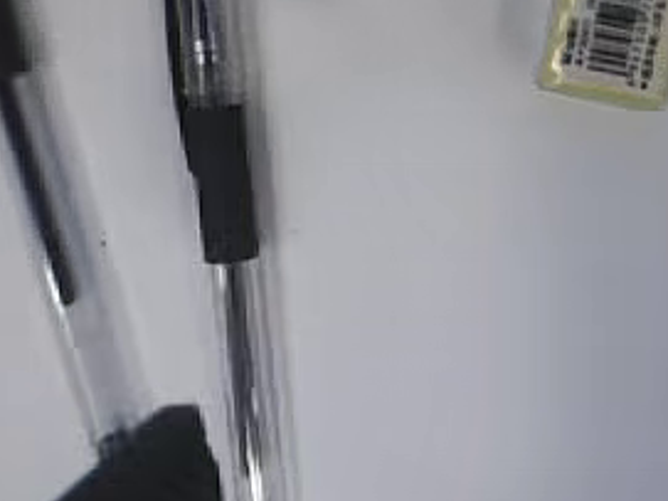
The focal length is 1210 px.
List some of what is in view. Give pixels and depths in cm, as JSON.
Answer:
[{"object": "eraser", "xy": [627, 6], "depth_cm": 19.6}]

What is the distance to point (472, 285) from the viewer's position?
22.7 centimetres

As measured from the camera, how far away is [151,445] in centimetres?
11.0

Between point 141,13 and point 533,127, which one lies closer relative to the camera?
point 533,127

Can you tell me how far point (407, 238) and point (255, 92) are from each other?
0.132ft

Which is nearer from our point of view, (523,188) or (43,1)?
(523,188)

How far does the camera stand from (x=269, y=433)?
0.810 ft

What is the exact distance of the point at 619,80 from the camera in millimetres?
198

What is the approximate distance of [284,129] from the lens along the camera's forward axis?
233 millimetres

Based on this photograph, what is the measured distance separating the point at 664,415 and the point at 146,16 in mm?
124

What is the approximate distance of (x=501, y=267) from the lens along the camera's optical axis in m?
0.224

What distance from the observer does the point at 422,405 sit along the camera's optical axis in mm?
236

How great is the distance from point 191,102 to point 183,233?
0.029 m

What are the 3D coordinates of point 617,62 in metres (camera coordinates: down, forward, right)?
(-0.031, 0.198, 0.047)

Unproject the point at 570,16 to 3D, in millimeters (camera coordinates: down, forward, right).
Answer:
(-40, 199, 40)

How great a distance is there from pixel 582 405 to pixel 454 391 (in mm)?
25

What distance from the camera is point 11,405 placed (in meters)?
0.268
